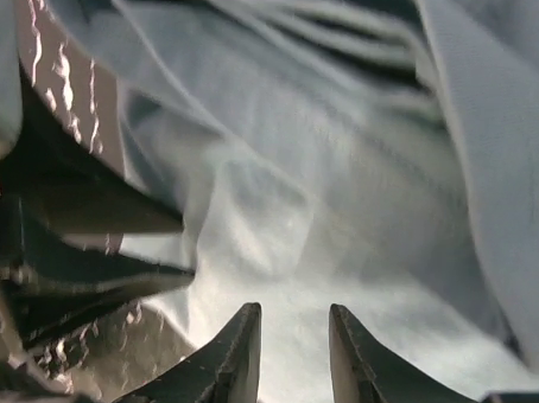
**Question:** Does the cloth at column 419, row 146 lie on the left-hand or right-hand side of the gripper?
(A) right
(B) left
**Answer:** A

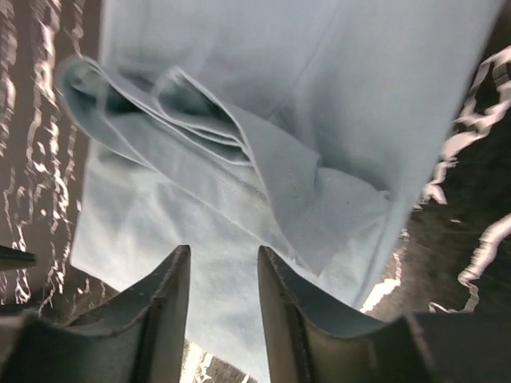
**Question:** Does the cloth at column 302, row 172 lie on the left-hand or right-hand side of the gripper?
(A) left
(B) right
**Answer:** B

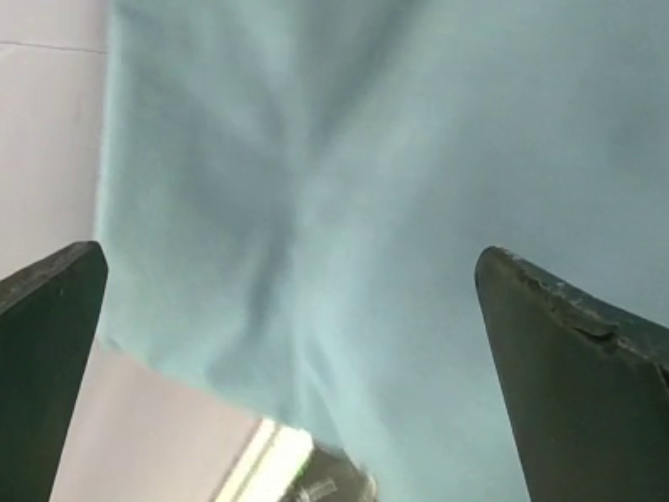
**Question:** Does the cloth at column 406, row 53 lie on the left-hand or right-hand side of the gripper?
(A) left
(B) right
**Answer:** B

